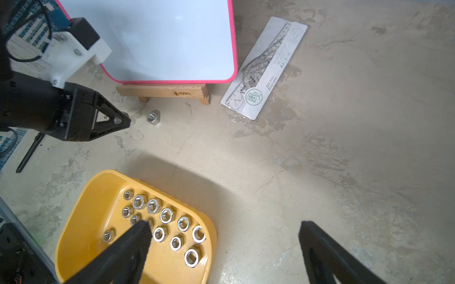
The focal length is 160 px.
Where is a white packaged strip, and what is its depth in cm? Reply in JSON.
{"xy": [252, 86], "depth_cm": 31.4}
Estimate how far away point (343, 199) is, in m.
0.235
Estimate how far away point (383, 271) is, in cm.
20.4
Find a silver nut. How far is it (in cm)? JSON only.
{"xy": [154, 205], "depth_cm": 30.4}
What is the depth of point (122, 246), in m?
0.075
